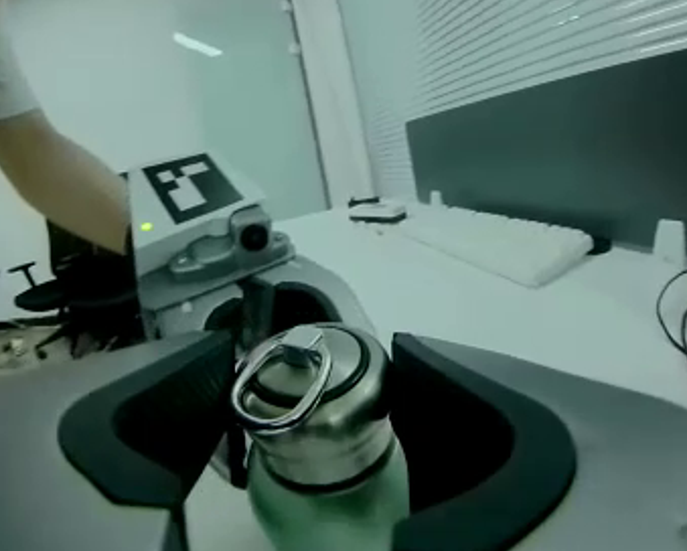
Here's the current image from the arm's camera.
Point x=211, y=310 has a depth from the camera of 16.0 cm.
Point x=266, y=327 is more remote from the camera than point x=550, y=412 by 13.7 cm.
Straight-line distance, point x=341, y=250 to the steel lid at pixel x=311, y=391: 56.4 cm.
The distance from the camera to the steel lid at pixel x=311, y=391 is 8.7 cm.
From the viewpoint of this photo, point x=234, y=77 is 170.6 cm away.
